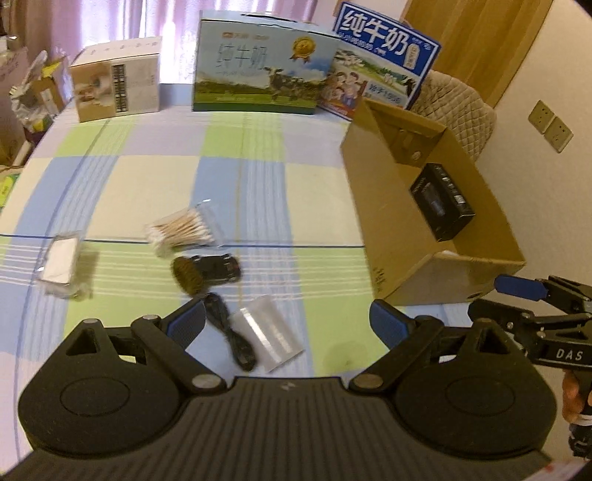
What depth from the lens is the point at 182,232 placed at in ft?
1.086

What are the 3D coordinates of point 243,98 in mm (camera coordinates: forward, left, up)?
(516, 93, 285)

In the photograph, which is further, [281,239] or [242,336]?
[281,239]

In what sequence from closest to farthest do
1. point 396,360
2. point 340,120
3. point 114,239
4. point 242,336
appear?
point 396,360, point 242,336, point 114,239, point 340,120

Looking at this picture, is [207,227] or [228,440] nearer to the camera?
[228,440]

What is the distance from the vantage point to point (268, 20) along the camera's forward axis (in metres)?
0.414

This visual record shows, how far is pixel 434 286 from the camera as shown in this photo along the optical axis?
0.314 meters

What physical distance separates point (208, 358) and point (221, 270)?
0.339 feet

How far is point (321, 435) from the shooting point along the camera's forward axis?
4.4cm

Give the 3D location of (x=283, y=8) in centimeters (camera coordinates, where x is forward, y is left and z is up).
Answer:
(102.1, 2.2, 112.1)

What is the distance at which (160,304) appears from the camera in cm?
28.8

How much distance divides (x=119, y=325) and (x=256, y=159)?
1.118ft

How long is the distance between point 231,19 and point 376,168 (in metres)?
0.370

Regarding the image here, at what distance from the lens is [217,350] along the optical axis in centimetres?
27.4

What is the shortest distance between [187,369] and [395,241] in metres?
0.306

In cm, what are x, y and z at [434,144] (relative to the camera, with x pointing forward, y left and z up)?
(52.1, -31.9, 20.1)

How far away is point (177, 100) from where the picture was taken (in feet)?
1.713

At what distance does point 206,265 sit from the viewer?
12.23 inches

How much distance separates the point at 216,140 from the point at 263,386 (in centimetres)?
47.7

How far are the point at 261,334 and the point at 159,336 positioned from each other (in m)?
0.214

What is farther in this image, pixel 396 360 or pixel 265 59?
pixel 265 59

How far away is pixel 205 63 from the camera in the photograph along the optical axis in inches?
16.73

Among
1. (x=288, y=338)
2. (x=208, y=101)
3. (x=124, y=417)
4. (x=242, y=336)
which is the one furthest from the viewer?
(x=208, y=101)
